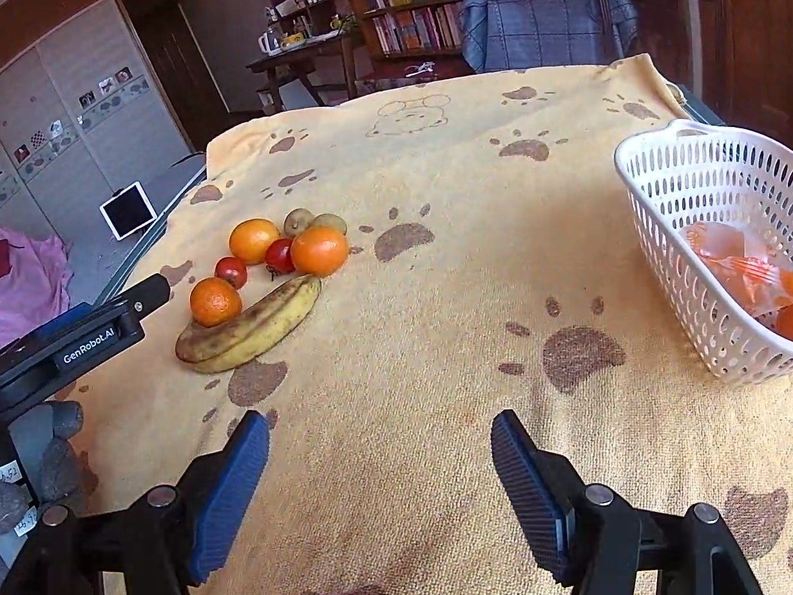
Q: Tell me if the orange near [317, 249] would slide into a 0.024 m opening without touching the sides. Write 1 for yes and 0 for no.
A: 0
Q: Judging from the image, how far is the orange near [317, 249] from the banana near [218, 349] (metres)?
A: 0.095 m
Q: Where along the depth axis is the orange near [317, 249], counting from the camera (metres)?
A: 0.269 m
